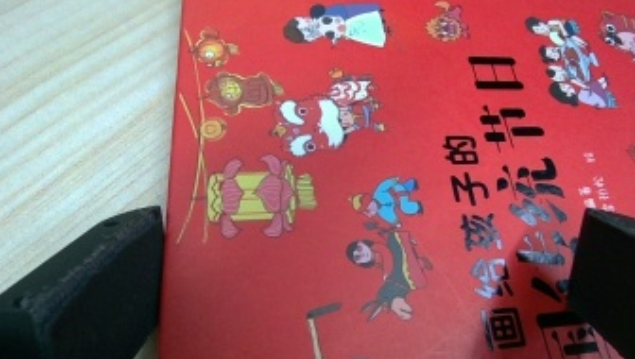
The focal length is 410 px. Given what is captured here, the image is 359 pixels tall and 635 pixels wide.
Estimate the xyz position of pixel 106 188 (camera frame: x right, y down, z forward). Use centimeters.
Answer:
(-5.4, 0.2, 10.7)

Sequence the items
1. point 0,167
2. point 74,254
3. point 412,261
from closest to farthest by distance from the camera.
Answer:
point 74,254
point 412,261
point 0,167

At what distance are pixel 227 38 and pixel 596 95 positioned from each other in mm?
101

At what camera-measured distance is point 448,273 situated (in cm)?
8.5

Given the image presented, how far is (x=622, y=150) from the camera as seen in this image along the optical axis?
0.336 feet

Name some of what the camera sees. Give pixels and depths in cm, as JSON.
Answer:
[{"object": "cover", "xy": [424, 184], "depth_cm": 9.4}]

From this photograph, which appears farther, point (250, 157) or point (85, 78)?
point (85, 78)

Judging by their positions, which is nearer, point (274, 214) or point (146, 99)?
point (274, 214)

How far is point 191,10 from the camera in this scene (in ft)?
0.37

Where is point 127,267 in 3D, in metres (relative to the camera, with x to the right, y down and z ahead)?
(-0.032, 0.015, 0.070)

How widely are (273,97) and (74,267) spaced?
5.8 centimetres

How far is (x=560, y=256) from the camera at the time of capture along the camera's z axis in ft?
0.29

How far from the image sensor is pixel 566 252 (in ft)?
0.29

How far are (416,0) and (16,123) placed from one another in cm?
11.7

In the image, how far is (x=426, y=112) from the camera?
0.10 meters

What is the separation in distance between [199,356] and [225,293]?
1.2 centimetres

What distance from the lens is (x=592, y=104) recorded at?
10.9cm

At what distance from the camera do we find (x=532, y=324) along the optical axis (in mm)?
82
